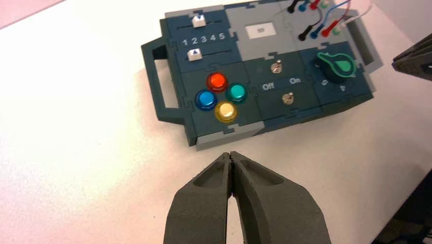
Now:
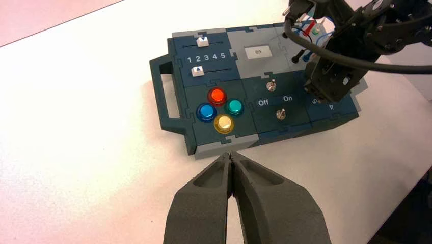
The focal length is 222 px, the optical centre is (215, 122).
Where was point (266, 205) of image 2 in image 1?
on the gripper
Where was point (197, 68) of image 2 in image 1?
[194, 51]
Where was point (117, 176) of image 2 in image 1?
[115, 172]
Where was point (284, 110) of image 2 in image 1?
[291, 93]
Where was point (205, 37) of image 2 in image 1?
[201, 16]
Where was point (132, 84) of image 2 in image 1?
[126, 72]
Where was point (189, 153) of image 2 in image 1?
[189, 144]
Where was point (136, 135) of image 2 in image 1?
[132, 127]
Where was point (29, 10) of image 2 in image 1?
out of view
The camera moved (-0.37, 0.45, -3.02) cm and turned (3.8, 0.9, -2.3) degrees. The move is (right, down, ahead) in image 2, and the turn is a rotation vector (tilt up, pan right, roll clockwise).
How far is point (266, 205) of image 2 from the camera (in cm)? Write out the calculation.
Match in image 1: it moves with the camera, so can't triangulate
Depth by eye ≈ 7.4 cm
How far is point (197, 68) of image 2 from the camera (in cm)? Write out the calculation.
Match in image 1: (194, 51)
Lens distortion: small
With the camera's turn undone = (194, 51) rotated by (-3.8, -0.9, 2.3) degrees = (193, 66)
Parallax in x = 193 - 197 = -4 px, too small to triangulate
Depth by eye ≈ 36.9 cm
